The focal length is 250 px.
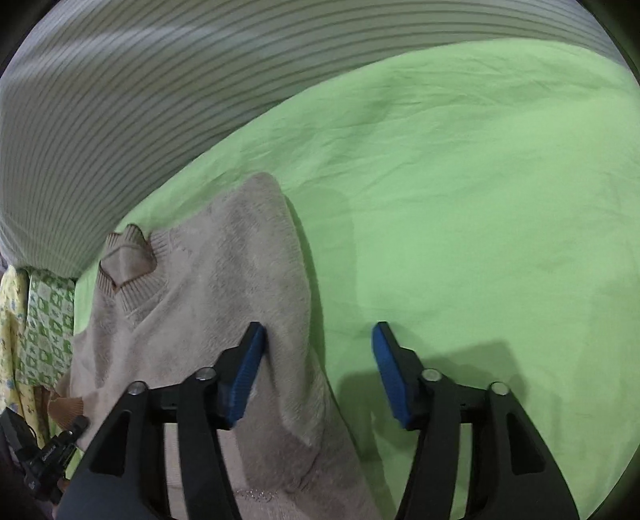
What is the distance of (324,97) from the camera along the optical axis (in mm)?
182

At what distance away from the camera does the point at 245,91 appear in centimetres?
17.1

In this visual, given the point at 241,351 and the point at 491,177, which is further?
the point at 491,177

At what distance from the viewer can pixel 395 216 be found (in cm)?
16.3

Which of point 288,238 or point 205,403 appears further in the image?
point 288,238

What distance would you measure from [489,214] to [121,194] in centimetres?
38.3

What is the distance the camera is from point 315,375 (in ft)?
0.43

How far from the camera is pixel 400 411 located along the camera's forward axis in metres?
0.07

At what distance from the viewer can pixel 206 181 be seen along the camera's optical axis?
0.22m

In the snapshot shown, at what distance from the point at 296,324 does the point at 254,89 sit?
0.20m

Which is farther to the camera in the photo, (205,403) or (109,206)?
(109,206)

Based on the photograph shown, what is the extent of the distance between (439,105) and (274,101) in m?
0.14

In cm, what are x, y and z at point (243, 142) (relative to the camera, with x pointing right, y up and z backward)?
(-7.2, 11.8, -20.9)

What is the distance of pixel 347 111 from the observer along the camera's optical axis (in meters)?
0.18

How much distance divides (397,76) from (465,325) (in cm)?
20.8

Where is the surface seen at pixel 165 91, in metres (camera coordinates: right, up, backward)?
(-0.136, 0.154, -0.147)

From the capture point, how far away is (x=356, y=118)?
18.0 cm
